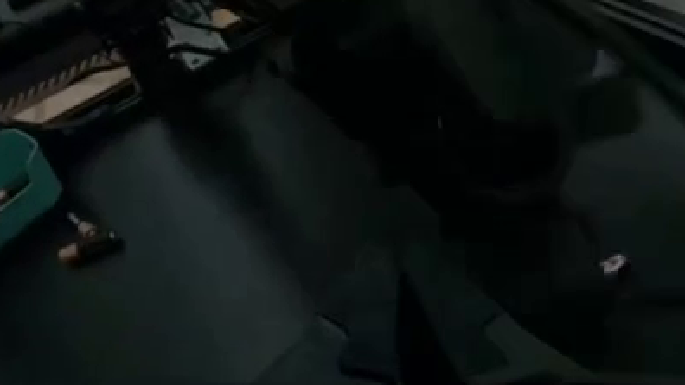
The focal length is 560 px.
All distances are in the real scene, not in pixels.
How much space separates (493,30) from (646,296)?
21.9 cm

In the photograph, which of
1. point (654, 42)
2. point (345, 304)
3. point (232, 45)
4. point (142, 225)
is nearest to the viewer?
point (345, 304)

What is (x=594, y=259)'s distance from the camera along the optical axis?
210mm

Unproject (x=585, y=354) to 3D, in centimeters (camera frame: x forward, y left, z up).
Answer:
(29.7, -12.6, -8.5)

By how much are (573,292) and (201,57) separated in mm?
552

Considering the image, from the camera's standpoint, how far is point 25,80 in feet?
2.85

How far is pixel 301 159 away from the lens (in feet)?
1.60

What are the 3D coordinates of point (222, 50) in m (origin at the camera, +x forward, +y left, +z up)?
(0.650, 0.142, 0.166)

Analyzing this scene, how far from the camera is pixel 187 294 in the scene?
16.45 inches

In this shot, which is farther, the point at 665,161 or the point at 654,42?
the point at 654,42

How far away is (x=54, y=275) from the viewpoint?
48.2 centimetres

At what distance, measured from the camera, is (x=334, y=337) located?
0.07 meters

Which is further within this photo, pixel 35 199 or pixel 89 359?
pixel 35 199

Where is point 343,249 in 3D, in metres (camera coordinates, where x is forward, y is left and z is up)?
(0.401, 0.000, -0.040)

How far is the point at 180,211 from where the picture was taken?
19.23 inches

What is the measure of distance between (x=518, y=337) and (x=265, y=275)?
0.35m

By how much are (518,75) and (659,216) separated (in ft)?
0.75

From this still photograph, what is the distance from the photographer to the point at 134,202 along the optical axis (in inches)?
20.53

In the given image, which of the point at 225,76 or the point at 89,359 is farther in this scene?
the point at 225,76

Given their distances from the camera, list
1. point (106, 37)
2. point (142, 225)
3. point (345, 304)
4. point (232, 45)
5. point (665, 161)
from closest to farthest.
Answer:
point (345, 304) < point (665, 161) < point (142, 225) < point (106, 37) < point (232, 45)

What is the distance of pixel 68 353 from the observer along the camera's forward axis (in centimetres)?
41.3

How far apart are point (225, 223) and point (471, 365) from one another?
1.352ft

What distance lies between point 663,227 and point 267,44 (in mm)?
471
